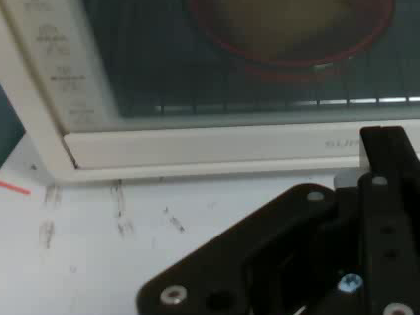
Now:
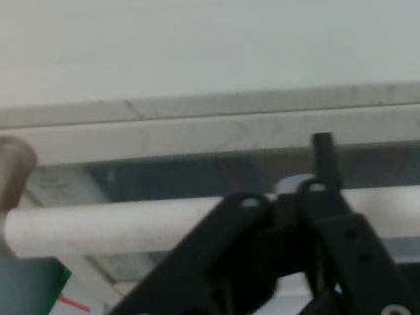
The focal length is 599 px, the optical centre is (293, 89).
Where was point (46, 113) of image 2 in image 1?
out of view
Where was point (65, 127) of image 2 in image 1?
out of view
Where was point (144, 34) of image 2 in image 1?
out of view
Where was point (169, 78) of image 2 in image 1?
out of view
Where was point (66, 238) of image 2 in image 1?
out of view
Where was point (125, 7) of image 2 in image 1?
out of view
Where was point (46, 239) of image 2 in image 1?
out of view
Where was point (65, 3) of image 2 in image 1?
out of view
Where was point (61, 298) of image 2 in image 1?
out of view
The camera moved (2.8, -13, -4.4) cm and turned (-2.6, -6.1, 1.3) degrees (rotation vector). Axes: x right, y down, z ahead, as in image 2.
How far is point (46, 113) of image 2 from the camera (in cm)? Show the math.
Same point in image 1: out of view, so can't triangulate
Depth ≈ 26.6 cm
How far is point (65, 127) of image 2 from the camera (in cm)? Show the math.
Same point in image 1: out of view, so can't triangulate
Depth ≈ 27.5 cm
